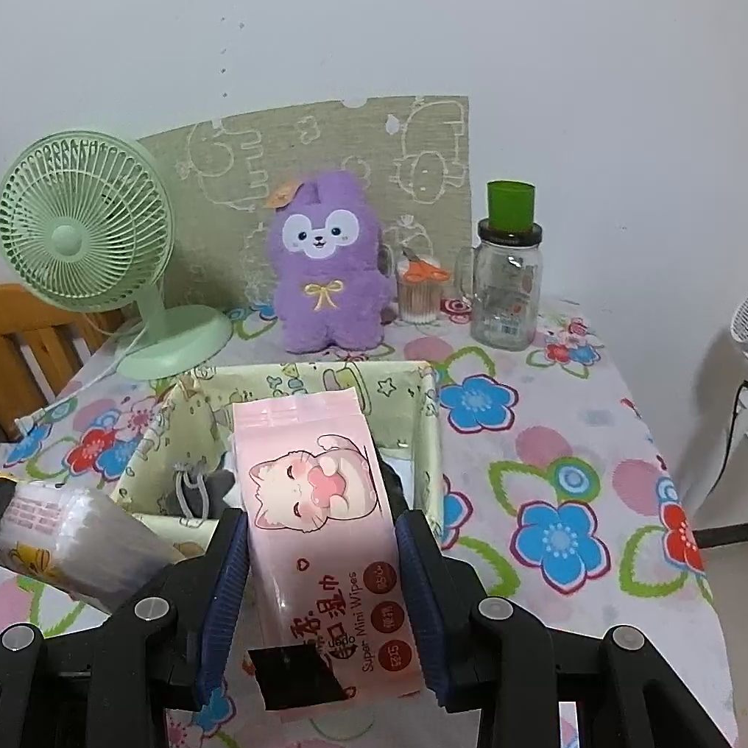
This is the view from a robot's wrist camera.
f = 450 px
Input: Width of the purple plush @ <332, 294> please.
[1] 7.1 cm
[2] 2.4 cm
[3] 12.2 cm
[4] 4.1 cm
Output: [3]
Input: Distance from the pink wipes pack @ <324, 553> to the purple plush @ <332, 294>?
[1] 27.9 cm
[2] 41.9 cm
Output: [2]
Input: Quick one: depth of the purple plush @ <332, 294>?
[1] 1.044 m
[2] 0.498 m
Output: [2]
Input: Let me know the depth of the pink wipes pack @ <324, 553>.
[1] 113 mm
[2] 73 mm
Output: [1]
